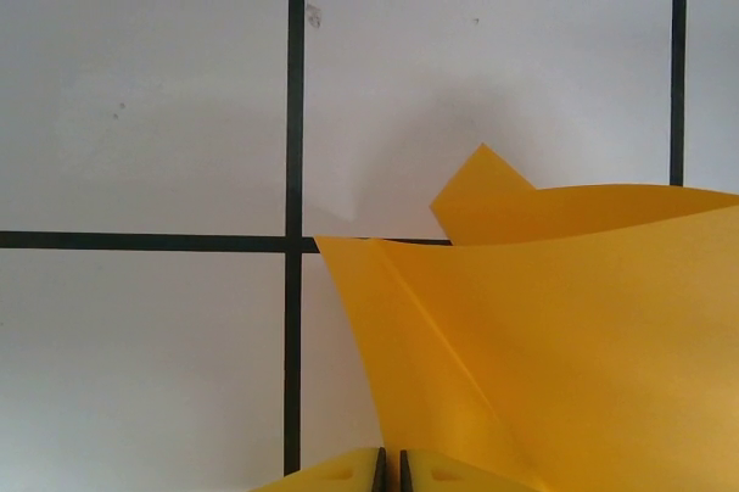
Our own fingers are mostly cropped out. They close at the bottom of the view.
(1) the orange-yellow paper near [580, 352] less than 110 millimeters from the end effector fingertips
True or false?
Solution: true
